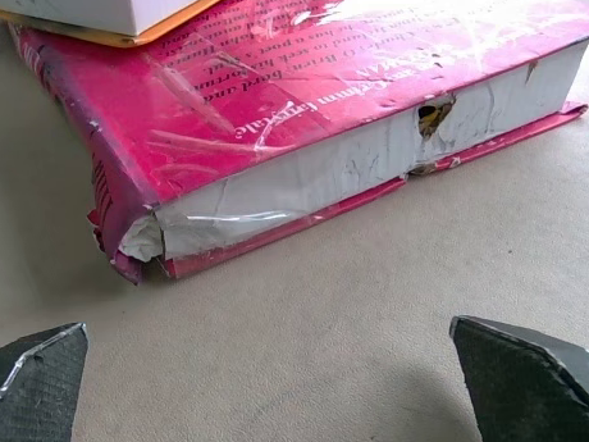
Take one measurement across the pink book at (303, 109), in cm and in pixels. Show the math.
True size ≈ 14.3 cm
Edge pixels: (91, 153), (584, 51)
Apparent size = √((584 − 91)² + (153 − 51)²) = 503 px
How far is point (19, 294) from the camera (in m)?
0.132
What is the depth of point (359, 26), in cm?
15.7
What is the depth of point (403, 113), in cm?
12.9
